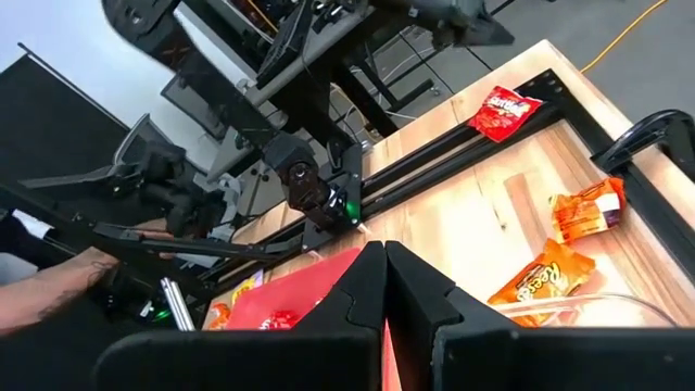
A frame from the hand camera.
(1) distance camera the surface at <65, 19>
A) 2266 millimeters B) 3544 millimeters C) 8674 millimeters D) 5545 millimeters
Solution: A
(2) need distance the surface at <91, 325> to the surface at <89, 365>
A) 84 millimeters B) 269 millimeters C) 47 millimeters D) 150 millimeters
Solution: A
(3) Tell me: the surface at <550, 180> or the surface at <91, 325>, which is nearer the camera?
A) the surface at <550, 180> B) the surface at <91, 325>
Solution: A
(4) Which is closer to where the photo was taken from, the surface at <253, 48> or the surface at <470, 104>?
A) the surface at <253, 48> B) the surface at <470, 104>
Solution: B
